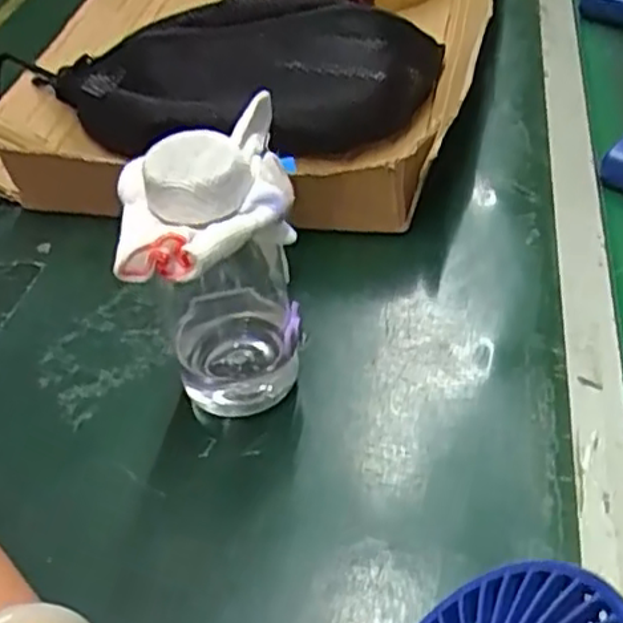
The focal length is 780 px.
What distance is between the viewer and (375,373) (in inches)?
17.12

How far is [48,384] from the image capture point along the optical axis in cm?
44.6

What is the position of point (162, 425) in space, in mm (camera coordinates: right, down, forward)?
(-79, 61, 419)

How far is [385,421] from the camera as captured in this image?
0.411 m

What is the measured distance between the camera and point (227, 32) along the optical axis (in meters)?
0.570

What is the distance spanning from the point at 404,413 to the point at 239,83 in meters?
0.275

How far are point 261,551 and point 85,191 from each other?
10.63 inches

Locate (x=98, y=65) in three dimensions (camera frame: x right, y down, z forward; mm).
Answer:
(-154, -178, 588)

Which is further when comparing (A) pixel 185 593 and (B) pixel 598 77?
(B) pixel 598 77

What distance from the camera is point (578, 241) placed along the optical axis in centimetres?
52.8

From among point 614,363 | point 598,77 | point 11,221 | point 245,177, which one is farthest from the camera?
point 598,77

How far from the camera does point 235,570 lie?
1.195 feet

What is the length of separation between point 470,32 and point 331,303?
33.9cm

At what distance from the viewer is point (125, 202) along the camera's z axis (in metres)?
0.347

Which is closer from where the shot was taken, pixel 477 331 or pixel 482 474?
pixel 482 474

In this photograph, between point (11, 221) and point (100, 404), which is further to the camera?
point (11, 221)

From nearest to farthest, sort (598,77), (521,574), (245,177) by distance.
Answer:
(521,574) → (245,177) → (598,77)

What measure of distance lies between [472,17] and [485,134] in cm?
14.5

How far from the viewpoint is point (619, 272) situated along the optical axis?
0.487 meters

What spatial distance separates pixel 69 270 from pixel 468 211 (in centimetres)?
26.2

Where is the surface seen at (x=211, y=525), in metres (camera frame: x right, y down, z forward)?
(-0.049, 0.105, 0.381)

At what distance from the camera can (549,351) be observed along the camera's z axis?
42.7cm

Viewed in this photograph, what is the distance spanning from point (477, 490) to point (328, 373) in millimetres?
112
